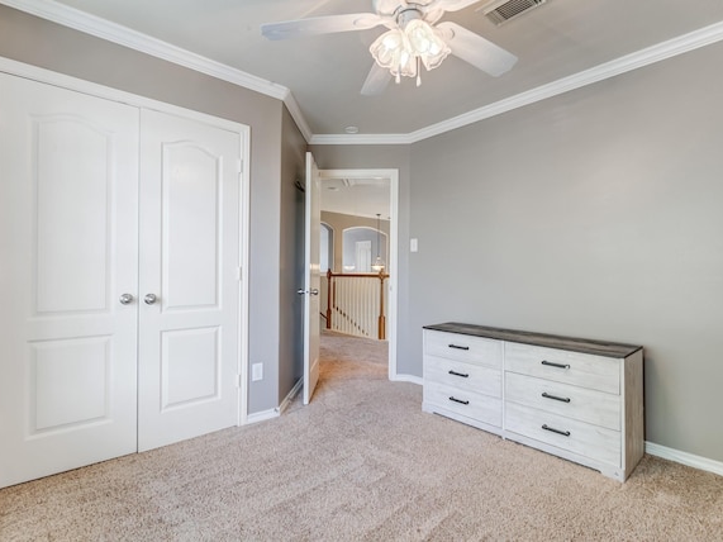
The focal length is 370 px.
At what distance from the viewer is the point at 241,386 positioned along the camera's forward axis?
2571 mm

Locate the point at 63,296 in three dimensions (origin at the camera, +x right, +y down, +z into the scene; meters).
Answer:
(-1.56, 0.14, 1.95)

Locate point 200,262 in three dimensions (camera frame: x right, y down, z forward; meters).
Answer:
(-1.03, -0.05, 2.39)

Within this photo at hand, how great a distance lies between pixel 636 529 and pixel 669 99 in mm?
2255

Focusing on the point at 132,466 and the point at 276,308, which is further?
the point at 276,308

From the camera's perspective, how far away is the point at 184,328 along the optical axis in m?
2.34

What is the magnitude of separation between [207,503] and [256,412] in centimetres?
92

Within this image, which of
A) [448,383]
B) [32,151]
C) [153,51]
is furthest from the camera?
[448,383]

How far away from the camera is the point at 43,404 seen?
1905mm

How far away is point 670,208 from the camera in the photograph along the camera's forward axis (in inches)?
85.1

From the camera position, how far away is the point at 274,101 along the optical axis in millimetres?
2714

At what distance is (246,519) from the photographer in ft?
5.29

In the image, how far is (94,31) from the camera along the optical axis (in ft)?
6.52

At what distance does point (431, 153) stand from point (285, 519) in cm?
301

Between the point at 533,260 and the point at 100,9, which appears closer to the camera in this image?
the point at 100,9

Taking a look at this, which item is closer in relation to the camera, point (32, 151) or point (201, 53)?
point (32, 151)

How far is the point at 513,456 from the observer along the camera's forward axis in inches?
85.8

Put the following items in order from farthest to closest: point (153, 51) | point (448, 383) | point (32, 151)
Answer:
point (448, 383) > point (153, 51) > point (32, 151)

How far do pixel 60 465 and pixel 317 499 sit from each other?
4.53ft

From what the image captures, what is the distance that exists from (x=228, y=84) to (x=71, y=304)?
1.65 metres

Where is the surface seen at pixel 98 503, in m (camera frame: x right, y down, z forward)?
(-1.21, 1.07, 1.71)

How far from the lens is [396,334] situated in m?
3.69

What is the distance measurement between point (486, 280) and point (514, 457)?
4.38ft
